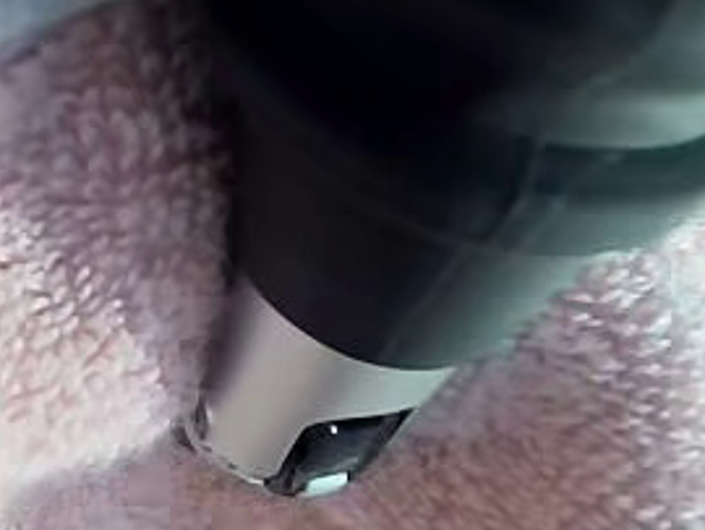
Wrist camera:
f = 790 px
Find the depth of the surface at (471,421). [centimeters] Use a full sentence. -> The z-distance from the camera to the surface at (471,421) is 9.3 cm.
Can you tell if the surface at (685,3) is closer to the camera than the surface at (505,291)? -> yep
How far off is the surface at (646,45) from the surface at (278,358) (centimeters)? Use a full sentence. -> The distance from the surface at (278,358) to the surface at (646,45) is 3.9 cm.
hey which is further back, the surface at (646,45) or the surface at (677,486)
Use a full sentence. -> Between the surface at (646,45) and the surface at (677,486), the greater distance from the camera belongs to the surface at (677,486).
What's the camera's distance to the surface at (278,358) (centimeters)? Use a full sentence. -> The estimated depth of the surface at (278,358) from the camera is 7.1 cm.
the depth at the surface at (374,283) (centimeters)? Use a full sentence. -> The surface at (374,283) sits 7.1 cm from the camera.
